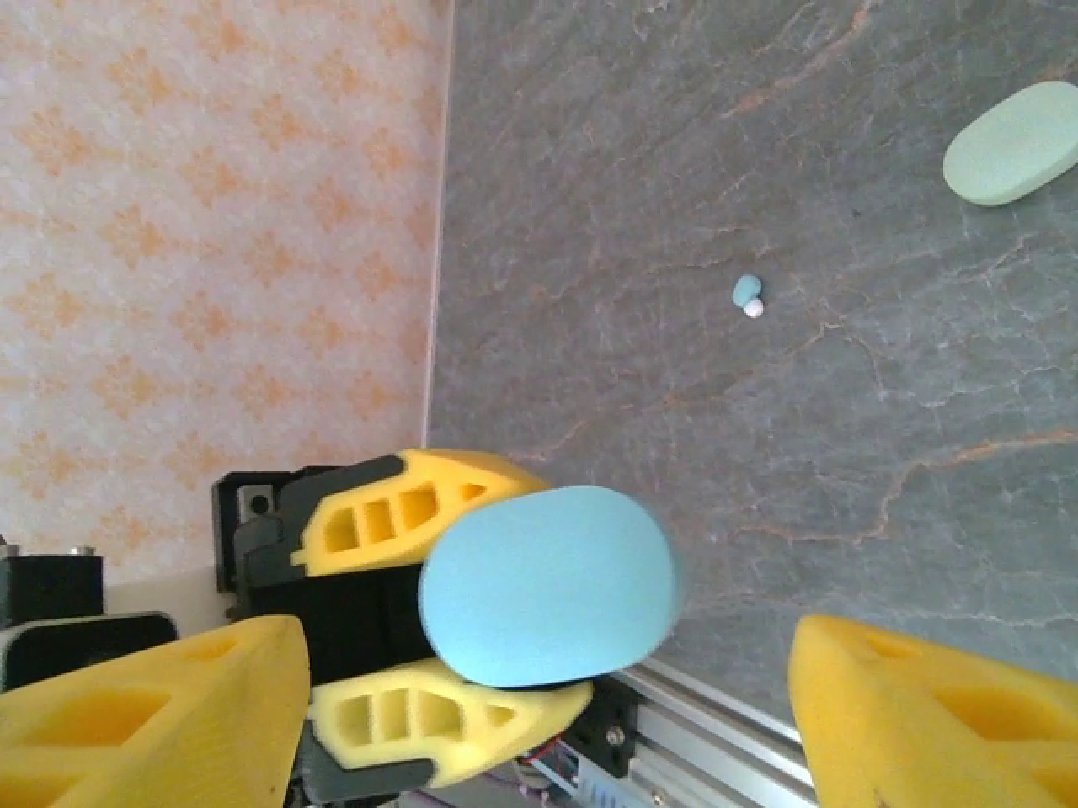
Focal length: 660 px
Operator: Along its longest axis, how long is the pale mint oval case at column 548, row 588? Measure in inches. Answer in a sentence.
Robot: In the real world, the longest dimension of the pale mint oval case at column 548, row 588 is about 2.2 inches.
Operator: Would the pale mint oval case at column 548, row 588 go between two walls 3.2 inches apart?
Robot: yes
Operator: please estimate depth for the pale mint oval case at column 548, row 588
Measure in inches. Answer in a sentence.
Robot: In this image, the depth of the pale mint oval case at column 548, row 588 is roughly 5.3 inches.
